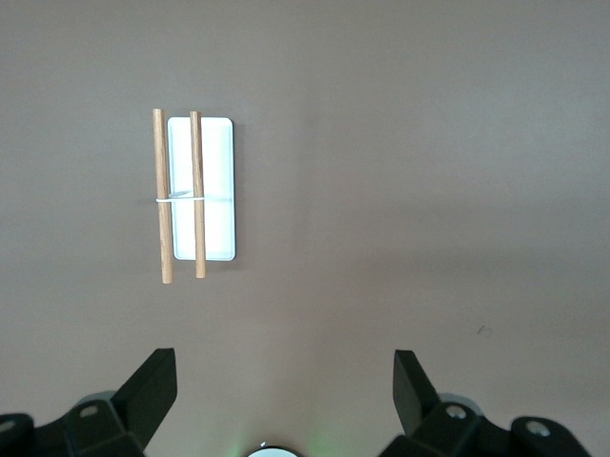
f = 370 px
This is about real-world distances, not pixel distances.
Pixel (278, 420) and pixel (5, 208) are 24.6 inches apart.
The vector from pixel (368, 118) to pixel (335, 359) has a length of 17.0 inches.
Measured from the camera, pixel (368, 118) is 23.8 inches away.
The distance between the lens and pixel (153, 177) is 24.7 inches.
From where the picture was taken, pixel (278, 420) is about 27.8 inches away.
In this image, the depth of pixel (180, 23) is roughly 22.9 inches.
